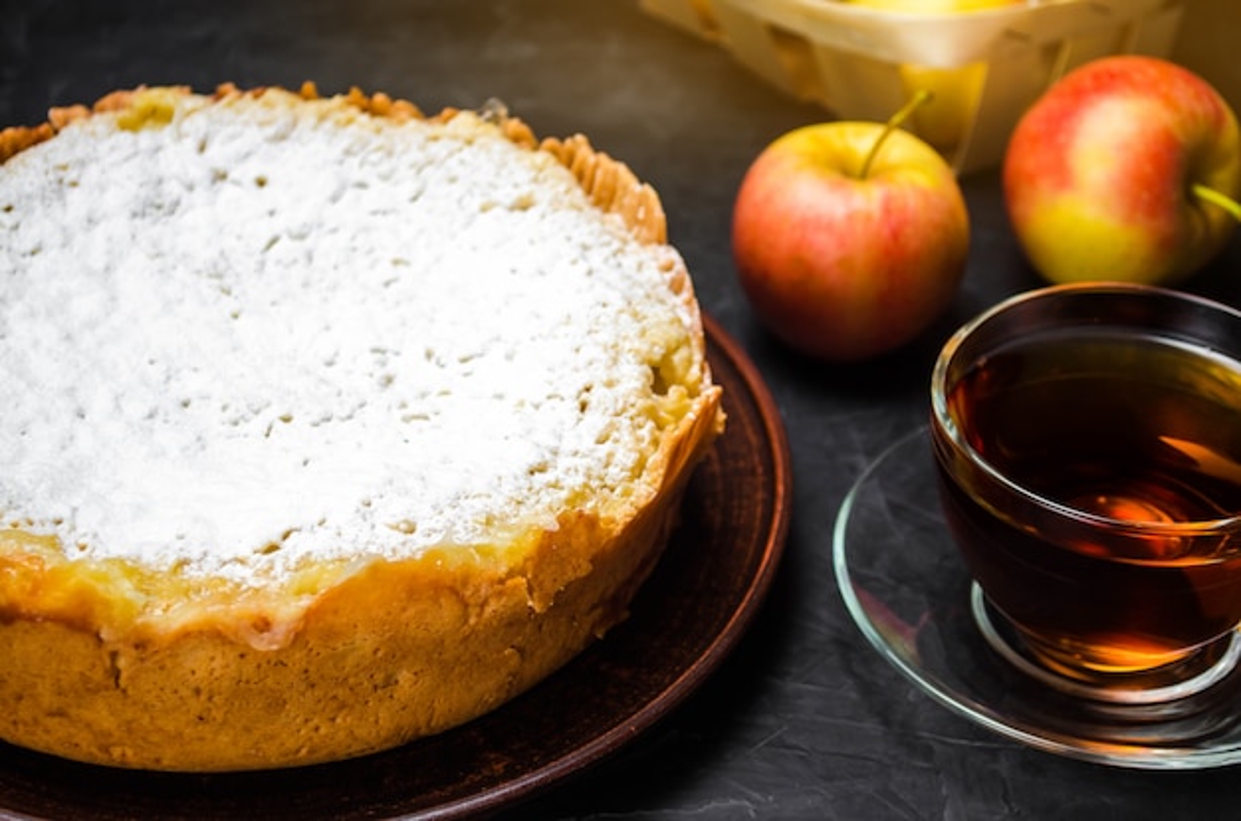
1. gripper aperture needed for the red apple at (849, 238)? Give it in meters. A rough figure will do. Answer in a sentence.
The real-world width of the red apple at (849, 238) is close to 0.07 meters.
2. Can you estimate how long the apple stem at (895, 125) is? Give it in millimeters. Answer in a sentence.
Measured end to end, the apple stem at (895, 125) is approximately 32 millimeters.
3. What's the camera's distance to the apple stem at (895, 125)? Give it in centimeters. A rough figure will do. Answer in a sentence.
The distance between the lens and the apple stem at (895, 125) is 63 centimeters.
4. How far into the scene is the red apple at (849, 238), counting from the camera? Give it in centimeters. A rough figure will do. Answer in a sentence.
The camera sees the red apple at (849, 238) at a depth of 61 centimeters.
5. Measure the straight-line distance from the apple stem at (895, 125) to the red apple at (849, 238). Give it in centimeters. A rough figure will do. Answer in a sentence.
The apple stem at (895, 125) and the red apple at (849, 238) are 4 centimeters apart.
